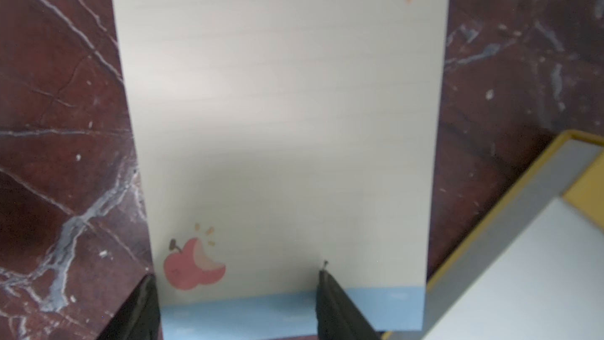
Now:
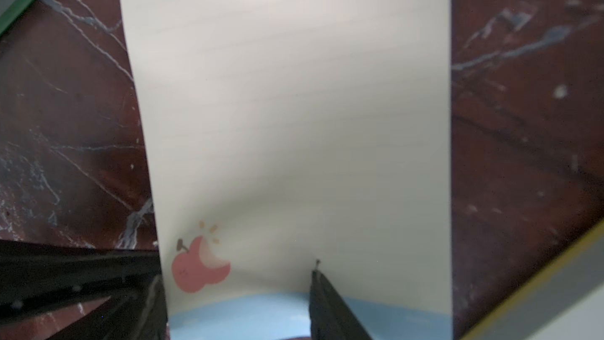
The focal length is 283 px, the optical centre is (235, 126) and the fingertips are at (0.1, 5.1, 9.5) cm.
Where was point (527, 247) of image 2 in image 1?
[459, 218]
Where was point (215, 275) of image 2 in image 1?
[210, 276]
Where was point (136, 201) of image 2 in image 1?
[80, 202]
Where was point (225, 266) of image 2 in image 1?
[220, 268]
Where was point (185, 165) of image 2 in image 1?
[177, 163]
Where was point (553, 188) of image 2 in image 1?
[478, 170]
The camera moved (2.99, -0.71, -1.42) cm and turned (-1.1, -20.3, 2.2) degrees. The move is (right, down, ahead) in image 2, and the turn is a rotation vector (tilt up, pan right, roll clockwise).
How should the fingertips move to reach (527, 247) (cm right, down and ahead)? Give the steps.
Same point in image 1: (459, 218)
Lens distortion: small
Without the rotation = (459, 218) rotated by (1.1, 20.3, -2.2) degrees = (703, 242)
Shift in x = 703 - 527 = 176 px
Pixels from centre = 703 - 235 = 468 px
Depth = (focal length * move right - pixels from centre * move ahead) / shift = (283 * 2.99 - 468 * (-1.42)) / 176 = (846.17 - (-664.56)) / 176 = 1510.73 / 176 = 8.6 cm
Right of the camera ≈ 8.9 cm
Down from the camera ≈ 3.4 cm
From the fingertips = (right, down, depth) - fingertips = (8.9, 3.4, 8.6) - (0.1, 5.1, 9.5) = (8.8, -1.7, -0.9) cm
Between the fingers? no
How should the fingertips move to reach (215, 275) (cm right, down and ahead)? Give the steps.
Same point in image 1: (210, 276)
Lens distortion: small
Without the rotation = (210, 276) rotated by (1.1, 20.3, -2.2) degrees = (318, 273)
Shift in x = 318 - 215 = 103 px
Pixels from centre = 318 - 235 = 83 px
Depth = (focal length * move right - pixels from centre * move ahead) / shift = (283 * 2.99 - 83 * (-1.42)) / 103 = (846.17 - (-117.86)) / 103 = 964.03 / 103 = 9.4 cm
Right of the camera ≈ -0.6 cm
Down from the camera ≈ 4.6 cm
From the fingertips = (right, down, depth) - fingertips = (-0.6, 4.6, 9.4) - (0.1, 5.1, 9.5) = (-0.7, -0.5, -0.1) cm
Between the fingers? yes
